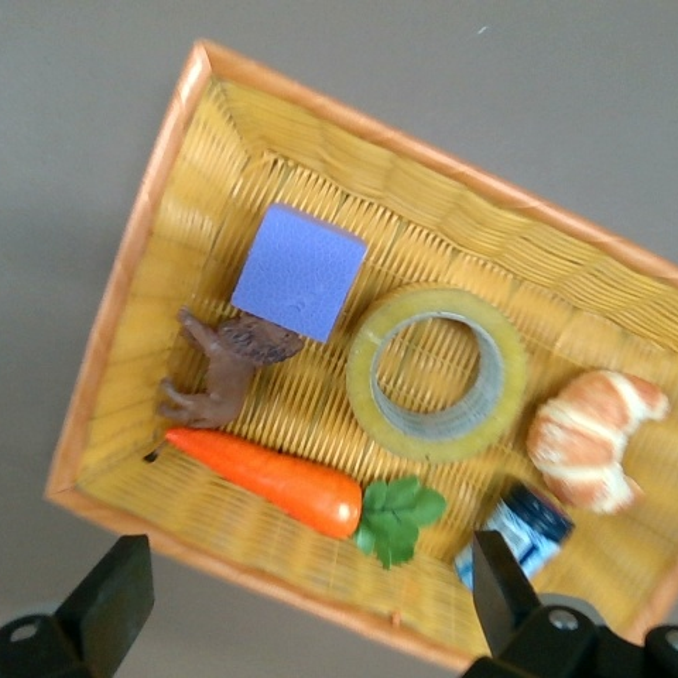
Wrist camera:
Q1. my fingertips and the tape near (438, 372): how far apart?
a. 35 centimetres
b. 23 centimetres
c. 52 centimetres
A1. b

